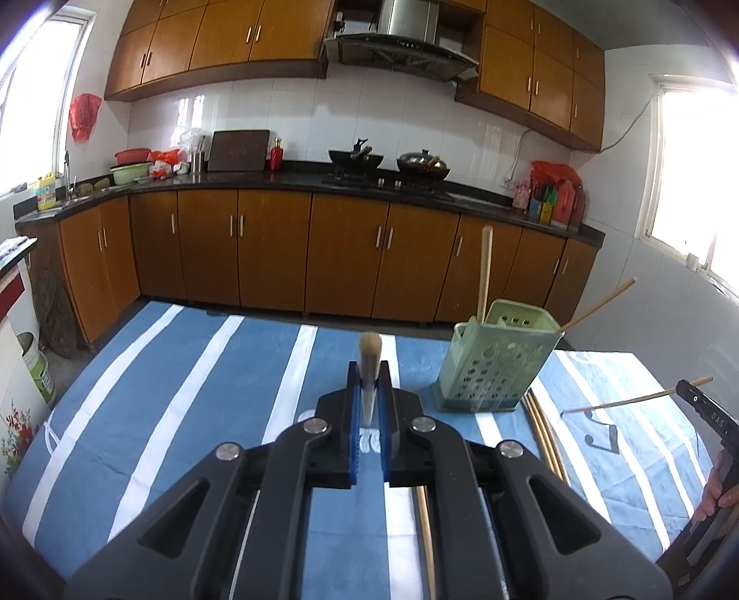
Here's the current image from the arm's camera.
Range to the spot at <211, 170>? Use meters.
1.57 metres

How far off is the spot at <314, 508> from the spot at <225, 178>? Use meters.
1.60 metres

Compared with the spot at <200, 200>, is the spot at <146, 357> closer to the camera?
yes

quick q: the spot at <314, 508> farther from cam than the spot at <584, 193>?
no

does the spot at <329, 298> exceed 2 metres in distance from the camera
no

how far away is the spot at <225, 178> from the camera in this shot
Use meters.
1.32 metres

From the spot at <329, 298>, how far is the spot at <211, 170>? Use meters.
1.23 metres

